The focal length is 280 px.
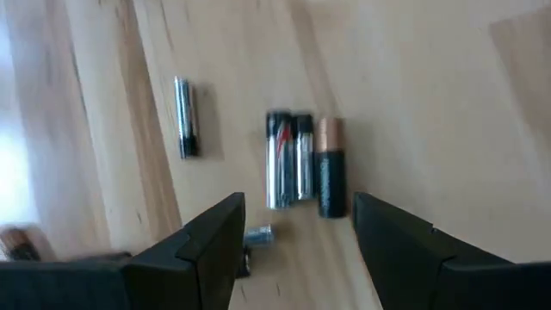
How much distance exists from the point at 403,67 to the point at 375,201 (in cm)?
8.8

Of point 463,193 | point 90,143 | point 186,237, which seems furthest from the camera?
point 90,143

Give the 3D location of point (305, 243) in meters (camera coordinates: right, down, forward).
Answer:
(0.015, 0.045, 0.147)

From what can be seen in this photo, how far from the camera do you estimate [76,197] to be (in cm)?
16.4

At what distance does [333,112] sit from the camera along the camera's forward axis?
151 millimetres

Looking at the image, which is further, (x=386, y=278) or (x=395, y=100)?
(x=395, y=100)

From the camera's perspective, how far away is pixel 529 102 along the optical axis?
0.459 ft

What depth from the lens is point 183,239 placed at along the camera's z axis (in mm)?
66

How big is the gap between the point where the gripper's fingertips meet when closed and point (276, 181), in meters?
0.035

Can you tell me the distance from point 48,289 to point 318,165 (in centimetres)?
12.0

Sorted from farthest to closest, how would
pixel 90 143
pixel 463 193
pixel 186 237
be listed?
pixel 90 143
pixel 463 193
pixel 186 237

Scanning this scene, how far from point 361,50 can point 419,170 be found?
0.235 ft

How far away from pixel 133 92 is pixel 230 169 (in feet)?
0.249

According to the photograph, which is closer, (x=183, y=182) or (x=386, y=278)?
(x=386, y=278)

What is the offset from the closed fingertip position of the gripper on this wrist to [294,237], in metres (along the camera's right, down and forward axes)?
(-0.001, 0.023, 0.038)

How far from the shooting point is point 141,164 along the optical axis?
0.527ft

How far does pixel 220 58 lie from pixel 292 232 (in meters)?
0.106

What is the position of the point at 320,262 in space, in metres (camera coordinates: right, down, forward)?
(0.023, 0.055, 0.145)

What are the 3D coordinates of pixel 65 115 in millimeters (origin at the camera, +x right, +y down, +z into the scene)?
(-130, -26, 169)

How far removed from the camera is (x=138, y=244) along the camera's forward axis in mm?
157

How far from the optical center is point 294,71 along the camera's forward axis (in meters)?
0.155

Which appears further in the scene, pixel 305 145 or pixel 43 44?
pixel 43 44

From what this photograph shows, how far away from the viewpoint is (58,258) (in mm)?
161

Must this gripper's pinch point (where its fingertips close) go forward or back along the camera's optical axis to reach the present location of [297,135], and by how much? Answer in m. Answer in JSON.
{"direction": "forward", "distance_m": 0.034}

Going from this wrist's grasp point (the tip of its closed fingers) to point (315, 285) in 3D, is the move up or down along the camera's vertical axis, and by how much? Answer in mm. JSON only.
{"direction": "down", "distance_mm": 47}

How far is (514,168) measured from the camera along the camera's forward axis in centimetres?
13.8

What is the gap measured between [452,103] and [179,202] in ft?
0.512
